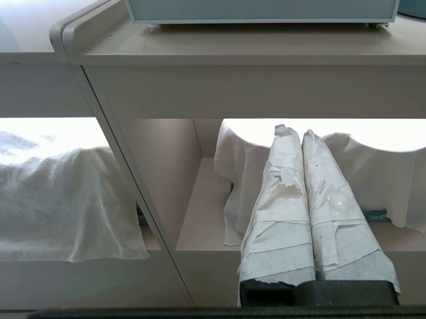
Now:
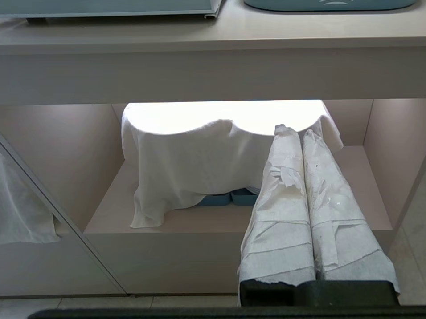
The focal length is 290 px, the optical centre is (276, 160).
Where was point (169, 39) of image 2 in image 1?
[360, 52]
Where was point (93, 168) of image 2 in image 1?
[182, 180]
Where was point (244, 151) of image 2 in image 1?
[363, 168]
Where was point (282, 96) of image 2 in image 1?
out of view
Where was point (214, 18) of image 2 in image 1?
[380, 28]
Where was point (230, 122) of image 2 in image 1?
[347, 136]
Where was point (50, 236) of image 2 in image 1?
[140, 252]
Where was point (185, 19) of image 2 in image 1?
[352, 28]
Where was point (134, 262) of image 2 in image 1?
[217, 279]
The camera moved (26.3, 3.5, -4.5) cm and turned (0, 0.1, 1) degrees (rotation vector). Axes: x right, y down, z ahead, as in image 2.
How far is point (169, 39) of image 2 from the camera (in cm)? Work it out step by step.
Match in image 1: (360, 52)
Lens distortion: small
Corrected for the turn = (360, 52) rotated by (0, -0.1, -1) degrees = (358, 51)
Disparity in x = 358 − 169 = 189 px
Pixels from centre = 358 − 276 = 82 px
Depth = (focal length × move right − pixels from centre × move ahead) / disparity = (290 × 26.3 − 82 × (-4.5)) / 189 = (7627 − (-369)) / 189 = 7996 / 189 = 42.3 cm
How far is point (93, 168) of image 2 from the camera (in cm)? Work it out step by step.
Match in image 1: (182, 180)
Lens distortion: small
Corrected for the turn = (182, 180) rotated by (0, -0.1, -1) degrees = (182, 182)
Disparity in x = 182 − 93 = 89 px
Pixels from centre = 182 − 276 = -94 px
Depth = (focal length × move right − pixels from centre × move ahead) / disparity = (290 × 26.3 − (-94) × (-4.5)) / 89 = (7627 − 423) / 89 = 7204 / 89 = 80.9 cm
